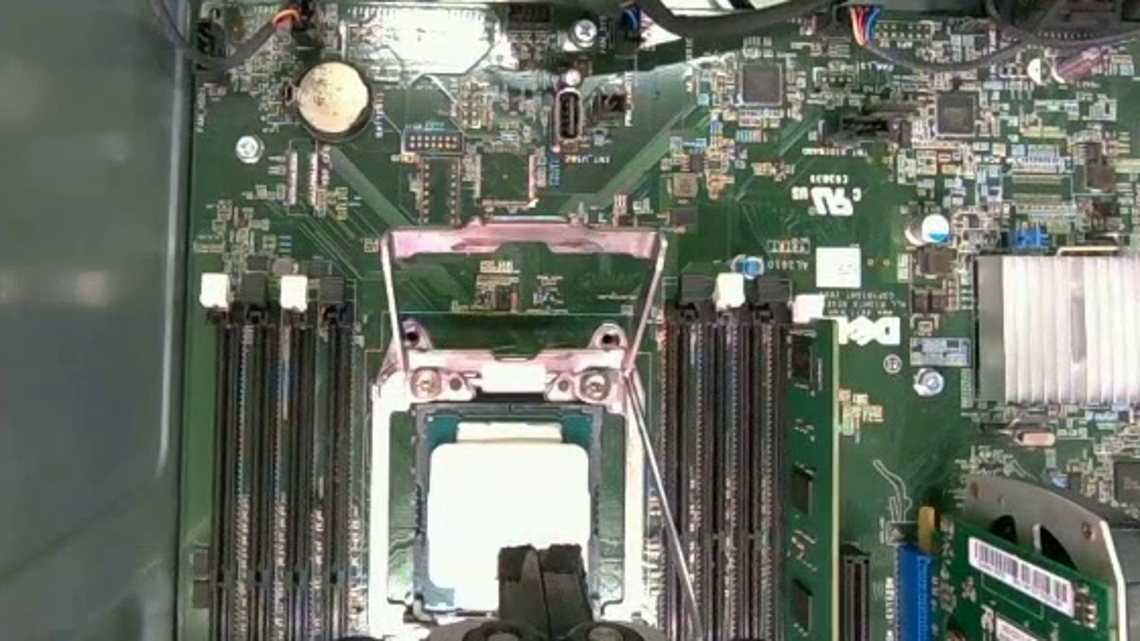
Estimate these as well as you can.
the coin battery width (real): 2.2 cm
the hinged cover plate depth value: 23.0 cm
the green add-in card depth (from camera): 18.0 cm
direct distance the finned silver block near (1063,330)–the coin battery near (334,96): 21.5 cm
